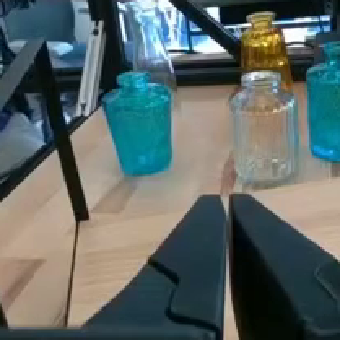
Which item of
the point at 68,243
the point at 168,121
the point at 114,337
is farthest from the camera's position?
the point at 168,121

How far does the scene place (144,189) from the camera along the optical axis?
0.507 meters

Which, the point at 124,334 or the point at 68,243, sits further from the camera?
the point at 68,243

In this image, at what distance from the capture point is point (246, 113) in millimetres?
462

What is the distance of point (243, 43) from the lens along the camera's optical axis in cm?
62.5

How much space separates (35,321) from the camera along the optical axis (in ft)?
1.208

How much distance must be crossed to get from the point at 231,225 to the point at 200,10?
2.265 ft

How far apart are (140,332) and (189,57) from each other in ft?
2.689

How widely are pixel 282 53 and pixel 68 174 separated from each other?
34.5 cm

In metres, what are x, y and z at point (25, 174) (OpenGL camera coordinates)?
(-0.158, -0.004, -0.581)

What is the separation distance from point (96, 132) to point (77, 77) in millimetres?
214

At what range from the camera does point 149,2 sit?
0.775 meters

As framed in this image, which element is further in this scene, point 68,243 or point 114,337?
point 68,243

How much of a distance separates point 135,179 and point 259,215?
43.8 cm

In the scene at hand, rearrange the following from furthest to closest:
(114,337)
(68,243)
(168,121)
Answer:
(168,121) > (68,243) > (114,337)

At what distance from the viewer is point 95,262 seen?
339 mm

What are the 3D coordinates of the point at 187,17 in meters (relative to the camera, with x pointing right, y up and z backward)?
(0.026, 0.221, -0.745)

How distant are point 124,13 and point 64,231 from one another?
1.366ft

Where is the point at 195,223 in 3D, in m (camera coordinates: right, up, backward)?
(0.004, -0.009, -0.089)

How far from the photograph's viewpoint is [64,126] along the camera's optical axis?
36.4 centimetres

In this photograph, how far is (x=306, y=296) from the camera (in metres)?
0.065

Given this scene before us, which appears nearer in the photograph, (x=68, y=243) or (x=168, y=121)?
(x=68, y=243)

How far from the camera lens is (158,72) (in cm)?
79.4
